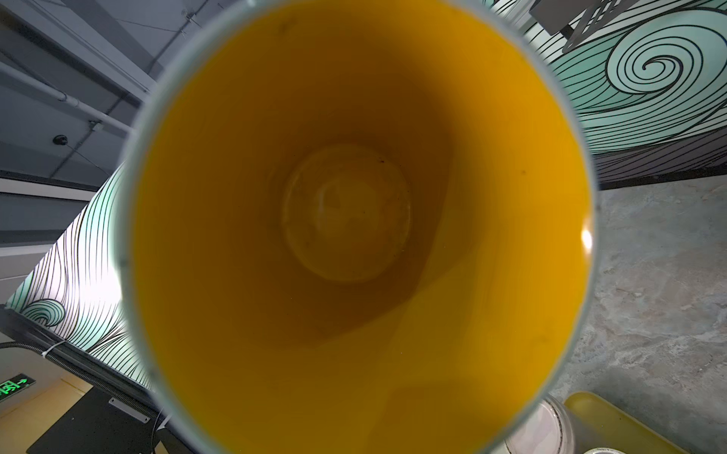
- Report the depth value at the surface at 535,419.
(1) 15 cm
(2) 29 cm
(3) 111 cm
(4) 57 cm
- 2
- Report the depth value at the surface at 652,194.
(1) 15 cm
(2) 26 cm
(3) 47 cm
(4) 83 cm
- 3
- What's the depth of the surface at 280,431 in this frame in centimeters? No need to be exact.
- 6 cm
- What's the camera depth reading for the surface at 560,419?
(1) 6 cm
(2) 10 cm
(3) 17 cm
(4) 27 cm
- 4
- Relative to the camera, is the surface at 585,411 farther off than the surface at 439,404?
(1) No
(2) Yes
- 2
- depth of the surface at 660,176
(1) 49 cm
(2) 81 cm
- 1
